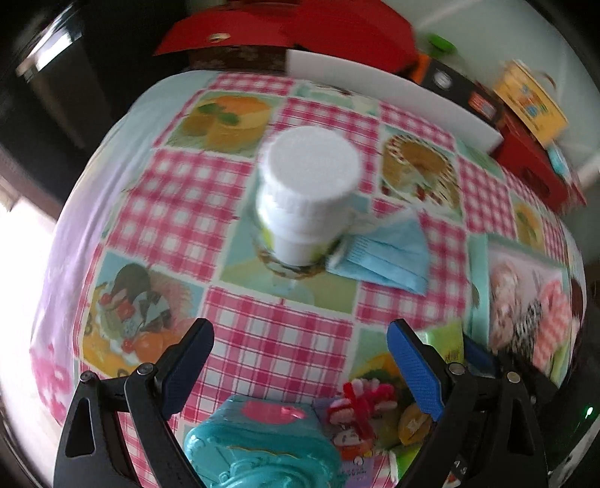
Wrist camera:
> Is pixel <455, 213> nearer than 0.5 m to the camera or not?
yes
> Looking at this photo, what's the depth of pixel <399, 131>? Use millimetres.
247
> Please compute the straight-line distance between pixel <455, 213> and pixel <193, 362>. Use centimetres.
28.4
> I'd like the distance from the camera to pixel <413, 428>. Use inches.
5.4
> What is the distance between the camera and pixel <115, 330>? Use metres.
0.152
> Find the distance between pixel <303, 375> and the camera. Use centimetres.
16.6
